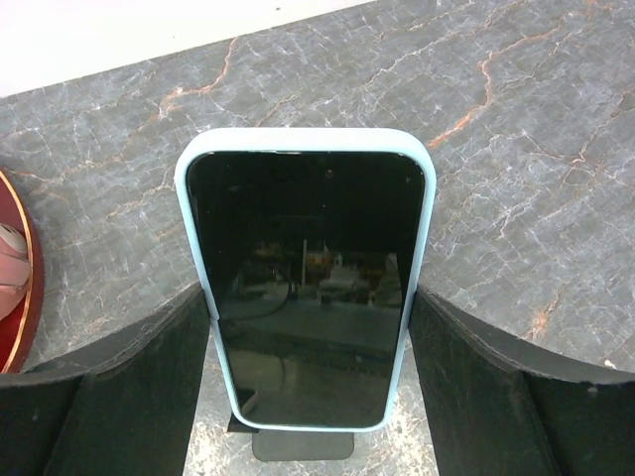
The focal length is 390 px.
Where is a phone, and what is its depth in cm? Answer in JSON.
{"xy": [308, 220], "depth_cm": 12.1}
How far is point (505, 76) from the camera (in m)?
0.359
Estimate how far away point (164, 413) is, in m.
0.098
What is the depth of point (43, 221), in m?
0.314
